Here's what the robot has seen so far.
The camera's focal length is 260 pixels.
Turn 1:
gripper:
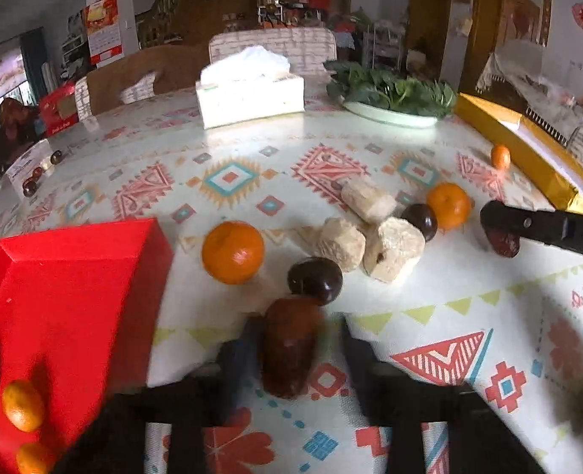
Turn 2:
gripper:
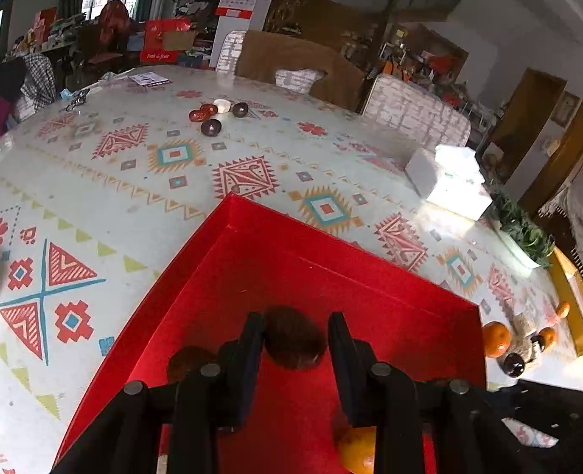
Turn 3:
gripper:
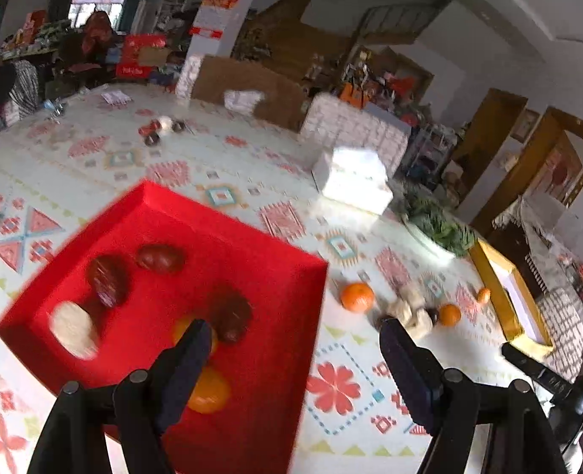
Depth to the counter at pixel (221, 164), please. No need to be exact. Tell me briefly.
Roughly 418 mm.
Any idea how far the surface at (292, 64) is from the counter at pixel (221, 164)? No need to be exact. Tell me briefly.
Roughly 3526 mm.
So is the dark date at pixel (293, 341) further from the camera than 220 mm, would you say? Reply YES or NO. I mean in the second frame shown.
NO
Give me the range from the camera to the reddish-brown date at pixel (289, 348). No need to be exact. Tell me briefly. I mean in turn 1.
It's roughly 102 mm from the lens.
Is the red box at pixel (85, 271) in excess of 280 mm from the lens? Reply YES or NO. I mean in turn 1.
NO
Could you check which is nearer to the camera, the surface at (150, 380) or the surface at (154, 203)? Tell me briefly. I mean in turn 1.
The surface at (150, 380) is nearer.
